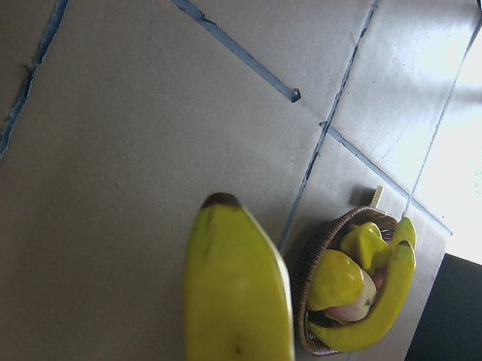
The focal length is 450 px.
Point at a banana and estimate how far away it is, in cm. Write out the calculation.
Location: (239, 347)
Opposite edges: (184, 299), (288, 296)
Size in pixels = √((288 - 184)² + (299 - 296)²) = 104 px
Real size ≈ 3.1 cm
Depth = focal length · real size / size in pixels = 450 · 3.1 / 104 = 13.4 cm
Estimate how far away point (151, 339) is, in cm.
45.8
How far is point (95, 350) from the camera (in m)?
0.410
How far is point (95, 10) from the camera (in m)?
0.327
